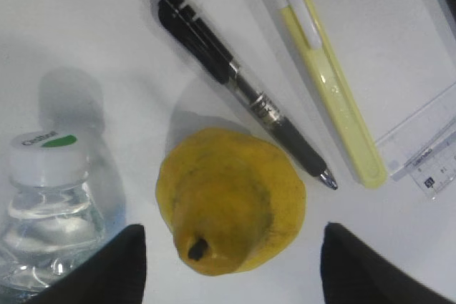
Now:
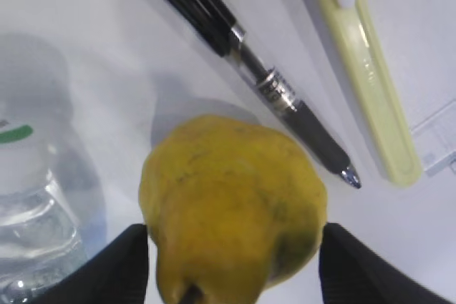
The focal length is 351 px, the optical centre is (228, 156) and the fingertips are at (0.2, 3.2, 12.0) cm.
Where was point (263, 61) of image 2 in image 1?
[254, 87]
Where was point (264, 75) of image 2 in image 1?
[255, 97]
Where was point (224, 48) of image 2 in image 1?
[224, 78]
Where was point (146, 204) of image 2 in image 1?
[163, 193]
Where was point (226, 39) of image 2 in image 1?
[225, 71]
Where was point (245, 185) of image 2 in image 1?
[239, 176]
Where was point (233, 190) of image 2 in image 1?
[231, 179]
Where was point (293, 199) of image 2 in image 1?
[277, 188]
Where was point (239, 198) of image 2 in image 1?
[235, 184]
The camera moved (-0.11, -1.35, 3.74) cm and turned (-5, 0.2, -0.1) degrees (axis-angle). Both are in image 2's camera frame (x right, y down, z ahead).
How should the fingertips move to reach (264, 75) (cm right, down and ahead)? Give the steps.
Match in image 1: (255, 97)
Lens distortion: small
With the camera's turn undone = (255, 97) rotated by (5, -0.2, 0.1) degrees = (254, 65)
Shift in x = 254 − 264 = -10 px
Pixels from centre = 254 − 228 = 26 px
Depth = (focal length × move right − pixels from centre × move ahead) ÷ shift = (351 × (-0.11) − 26 × 3.74) ÷ (-10) = (-38.61 − 97.24) ÷ (-10) = -135.85 ÷ (-10) = 13.6 cm
Right of the camera = (x − centre x) × depth ÷ focal length = (264 − 228) × 13.6 ÷ 351 = 1.4 cm
Down from the camera = (y − centre y) × depth ÷ focal length = (75 − 156) × 13.6 ÷ 351 = -3.1 cm
From the fingertips = (right, down, depth) − fingertips = (1.4, -3.1, 13.6) − (0.2, 3.2, 12.0) = (1.2, -6.3, 1.6) cm
If I closed now, would that point be between the fingertips? no
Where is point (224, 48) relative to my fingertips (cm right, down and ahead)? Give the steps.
Match in image 1: (224, 78)
Lens distortion: small
With the camera's turn undone = (224, 78) rotated by (5, -0.2, 0.1) degrees = (223, 45)
Shift in y = 45 − 48 = -3 px, too small to triangulate
Depth ≈ 13.8 cm
Right of the camera = (x − centre x) × depth ÷ focal length = (224 − 228) × 13.8 ÷ 351 = -0.2 cm
Down from the camera = (y − centre y) × depth ÷ focal length = (48 − 156) × 13.8 ÷ 351 = -4.2 cm
From the fingertips = (right, down, depth) − fingertips = (-0.2, -4.2, 13.8) − (0.2, 3.2, 12.0) = (-0.4, -7.4, 1.8) cm
If I closed now, would that point be between the fingertips? no
